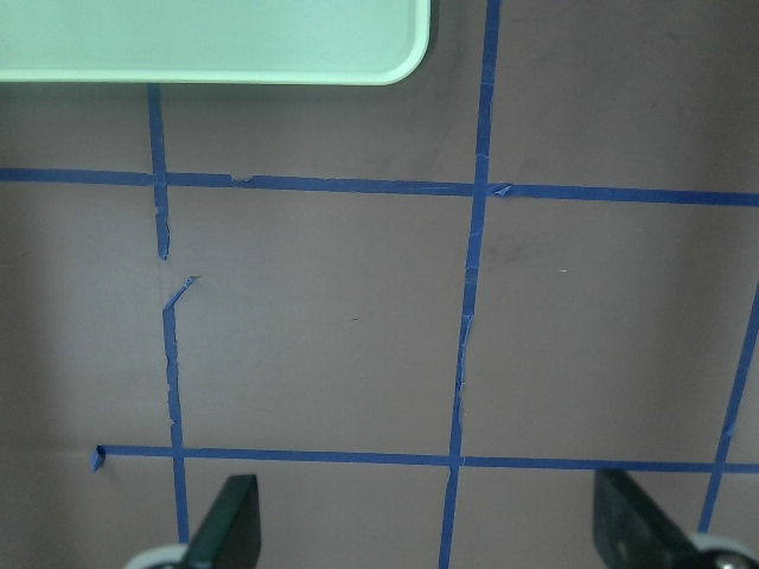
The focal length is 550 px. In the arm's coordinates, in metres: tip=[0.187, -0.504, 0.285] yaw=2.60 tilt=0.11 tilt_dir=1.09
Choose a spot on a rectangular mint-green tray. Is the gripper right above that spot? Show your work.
Rectangular mint-green tray: pixel (344, 42)
Going straight down, the gripper lands at: (396, 283)
Error right in the image ≈ -0.033 m
Error up in the image ≈ 0.176 m
Image right, in the arm's axes = (cos(yaw), sin(yaw)) = (cos(2.60), sin(2.60)) = (-0.857, 0.516)
Image up, in the arm's axes = (-sin(yaw), cos(yaw)) = (-0.516, -0.857)
Move = error right × image right + error up × image up = -0.033 × (-0.857, 0.516) + 0.176 × (-0.516, -0.857) = (-0.063, -0.168) m
Goal = tip + move = (0.187, -0.504) + (-0.063, -0.168) = (0.124, -0.672) m
Length of the move = √((-0.063)² + (-0.168)²) = 0.179 m
Lined up (within 0.02 m)? 0.179 ≥ 0.02, so no
